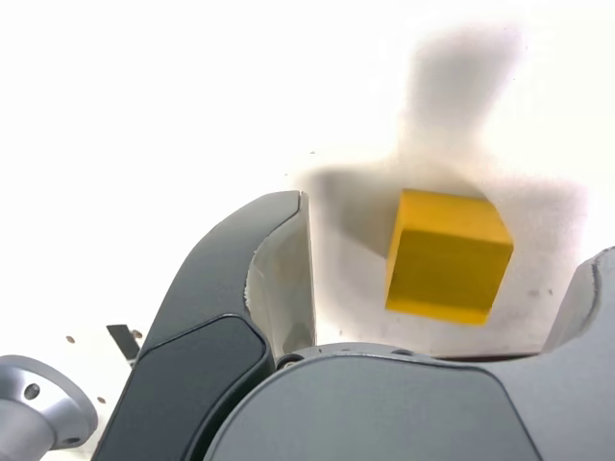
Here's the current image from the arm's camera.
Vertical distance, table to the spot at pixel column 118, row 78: 0 in.
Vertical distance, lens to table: 7 in.
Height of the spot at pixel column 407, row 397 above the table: 5 in.
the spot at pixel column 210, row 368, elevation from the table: 5 in.
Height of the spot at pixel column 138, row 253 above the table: 0 in.
